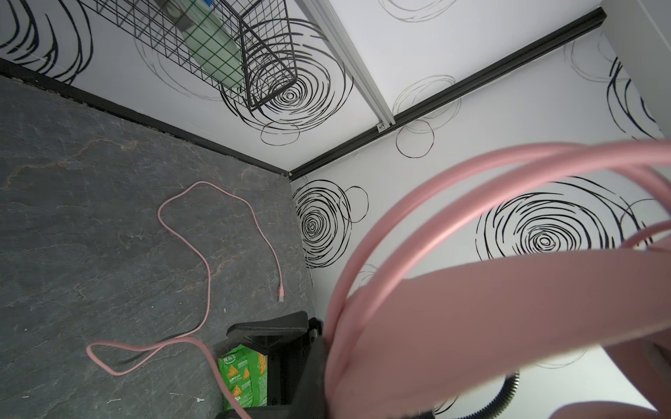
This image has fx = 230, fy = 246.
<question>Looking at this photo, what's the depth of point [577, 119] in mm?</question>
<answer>570</answer>
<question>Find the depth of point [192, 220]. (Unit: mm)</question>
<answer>520</answer>
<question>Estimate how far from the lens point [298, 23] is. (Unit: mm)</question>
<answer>426</answer>
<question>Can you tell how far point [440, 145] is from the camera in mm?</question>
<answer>712</answer>
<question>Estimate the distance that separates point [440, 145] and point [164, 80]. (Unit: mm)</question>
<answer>711</answer>
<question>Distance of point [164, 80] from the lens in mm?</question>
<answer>466</answer>
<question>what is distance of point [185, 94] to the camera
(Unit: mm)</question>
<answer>505</answer>
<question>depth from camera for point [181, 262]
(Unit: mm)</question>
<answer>474</answer>
